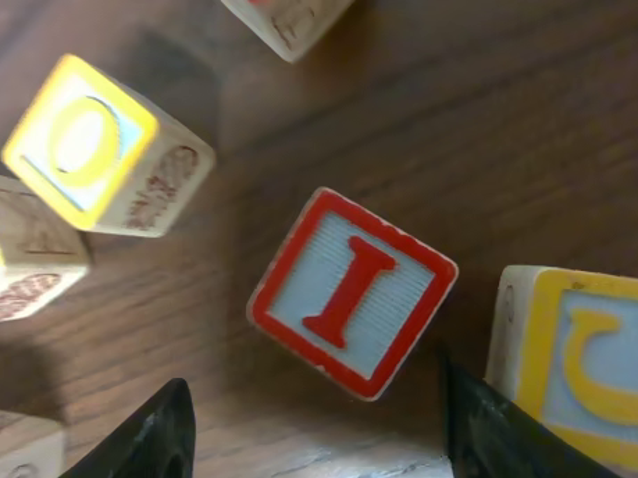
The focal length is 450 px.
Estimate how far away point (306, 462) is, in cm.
11.3
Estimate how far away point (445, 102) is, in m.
0.11
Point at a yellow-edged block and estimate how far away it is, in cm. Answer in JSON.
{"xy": [116, 164], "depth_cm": 9.4}
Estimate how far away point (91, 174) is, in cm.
9.6
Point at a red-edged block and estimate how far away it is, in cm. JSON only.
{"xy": [356, 284], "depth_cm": 8.2}
